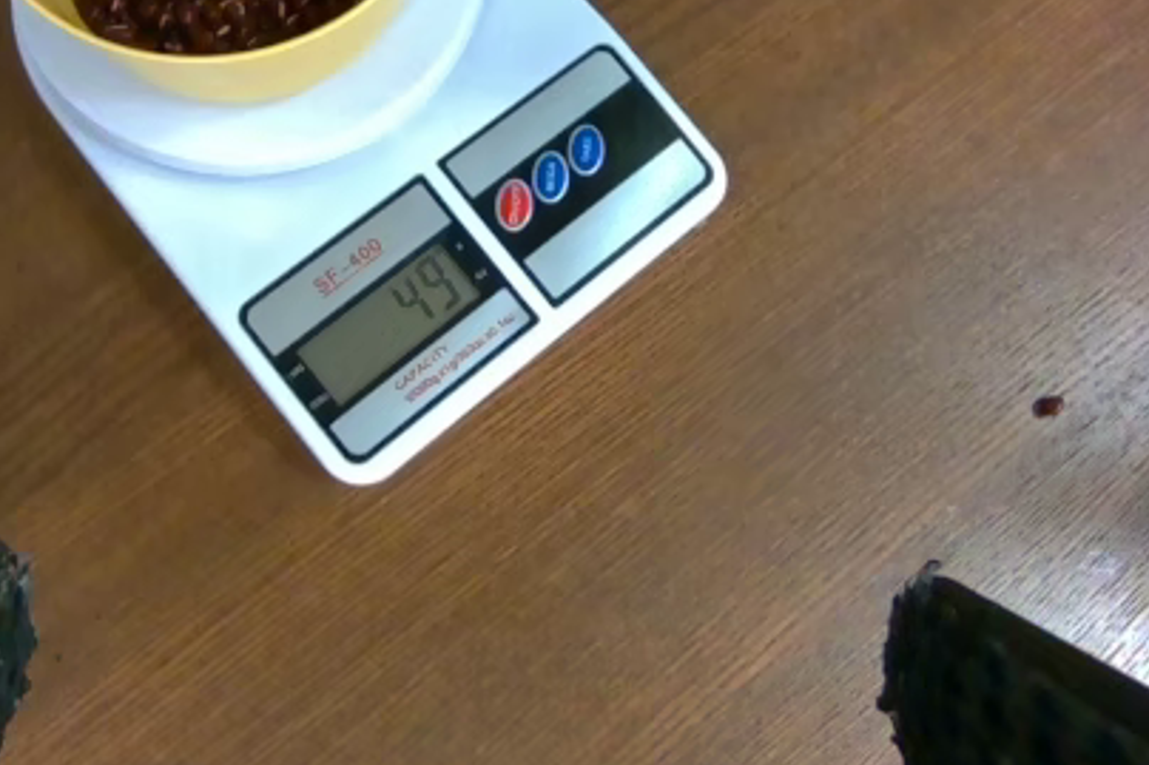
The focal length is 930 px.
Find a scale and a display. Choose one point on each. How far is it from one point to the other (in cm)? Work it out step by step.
Scale: pixel (399, 217), depth ≈ 27.2 cm
Display: pixel (425, 294), depth ≈ 26.9 cm
Offset in the image plane ≈ 2.4 cm
Depth offset = 27.2 - 26.9 = 0.3 cm
Straight-line distance = sqrt(offset in the image plane^2 + depth offset^2) = sqrt(2.4^2 + 0.3^2) = 2.4 cm
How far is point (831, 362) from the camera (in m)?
0.288
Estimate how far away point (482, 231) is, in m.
0.275
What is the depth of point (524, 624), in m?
0.263
